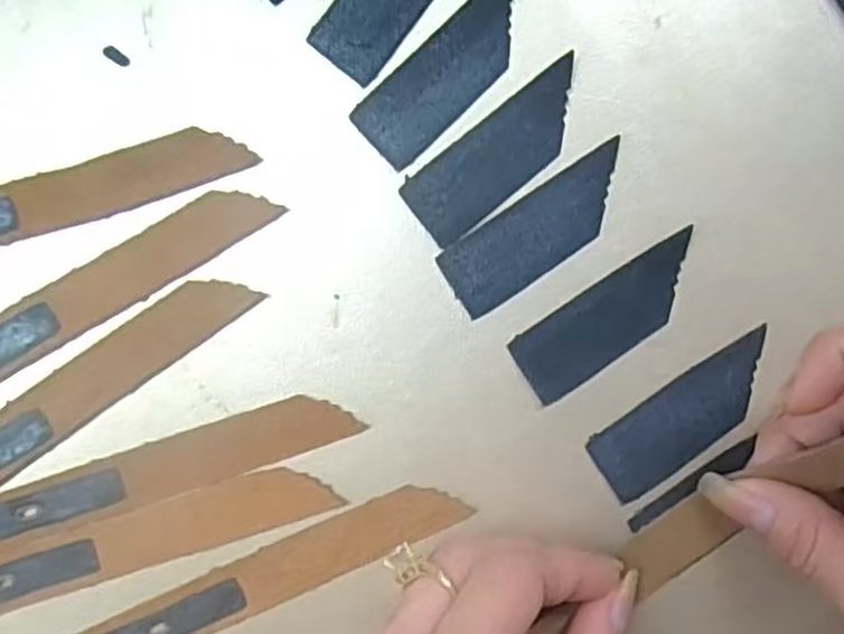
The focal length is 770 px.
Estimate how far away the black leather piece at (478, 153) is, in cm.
23.3
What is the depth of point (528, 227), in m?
0.232
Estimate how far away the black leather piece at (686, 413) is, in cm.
23.7
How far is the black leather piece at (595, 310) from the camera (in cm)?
23.4
